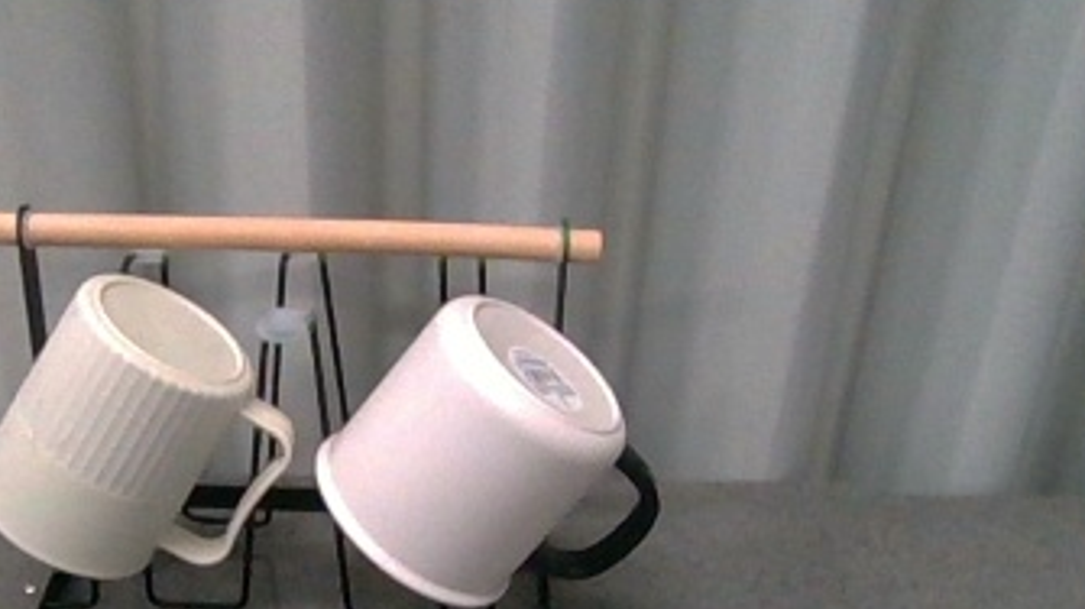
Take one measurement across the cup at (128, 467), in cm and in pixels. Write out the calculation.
True size ≈ 11.6 cm
Endpoints: (65, 571), (217, 322)
Size in the image = √((217 - 65)² + (571 - 322)²) = 292 px
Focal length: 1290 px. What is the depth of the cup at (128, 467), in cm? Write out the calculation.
Depth = focal length × true size / size in the image = 1290 × 11.6 / 292 = 51.2 cm
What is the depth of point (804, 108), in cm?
60.9
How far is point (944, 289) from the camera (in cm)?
67.6
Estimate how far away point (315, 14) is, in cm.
58.9
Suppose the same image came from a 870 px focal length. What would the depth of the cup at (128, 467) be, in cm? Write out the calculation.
Depth = focal length × true size / size in the image = 870 × 11.6 / 292 = 34.6 cm
